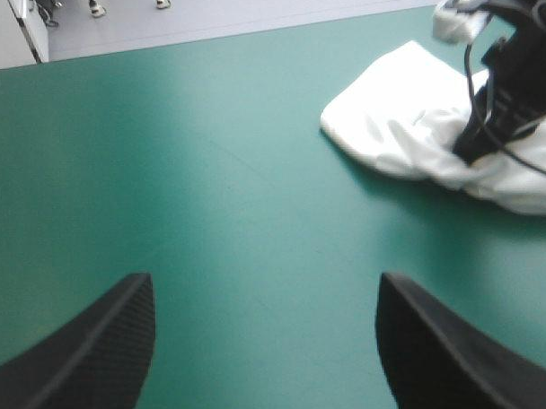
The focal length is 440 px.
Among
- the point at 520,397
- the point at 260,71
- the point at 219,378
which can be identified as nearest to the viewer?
the point at 520,397

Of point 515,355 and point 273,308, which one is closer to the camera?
point 515,355

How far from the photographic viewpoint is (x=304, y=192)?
1.391 ft

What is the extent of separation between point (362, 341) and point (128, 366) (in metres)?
0.254

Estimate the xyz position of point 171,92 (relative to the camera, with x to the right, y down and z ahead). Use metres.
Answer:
(-0.124, -0.137, 0.538)

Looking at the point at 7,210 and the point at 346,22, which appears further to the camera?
the point at 346,22

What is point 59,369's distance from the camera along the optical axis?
0.074m

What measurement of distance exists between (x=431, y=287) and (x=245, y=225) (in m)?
0.162

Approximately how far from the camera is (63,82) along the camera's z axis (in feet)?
1.839

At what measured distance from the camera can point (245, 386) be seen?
311 mm

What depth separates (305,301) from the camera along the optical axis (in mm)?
350

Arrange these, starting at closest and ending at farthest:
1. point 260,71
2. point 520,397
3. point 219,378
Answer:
point 520,397 → point 219,378 → point 260,71

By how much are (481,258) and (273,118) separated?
25.4 cm

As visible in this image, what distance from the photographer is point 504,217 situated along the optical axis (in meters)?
0.398

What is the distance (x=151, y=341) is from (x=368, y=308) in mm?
254

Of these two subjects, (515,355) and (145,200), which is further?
(145,200)

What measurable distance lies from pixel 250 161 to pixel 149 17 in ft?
8.062

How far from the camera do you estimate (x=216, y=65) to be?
57.4cm

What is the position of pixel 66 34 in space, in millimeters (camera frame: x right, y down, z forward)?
(-1167, -962, 2470)

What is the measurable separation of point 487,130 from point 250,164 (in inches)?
8.46

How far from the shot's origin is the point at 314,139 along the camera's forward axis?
1.550ft

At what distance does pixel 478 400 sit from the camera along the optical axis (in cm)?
7.0

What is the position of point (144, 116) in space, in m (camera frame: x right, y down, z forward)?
(-0.150, -0.103, 0.511)
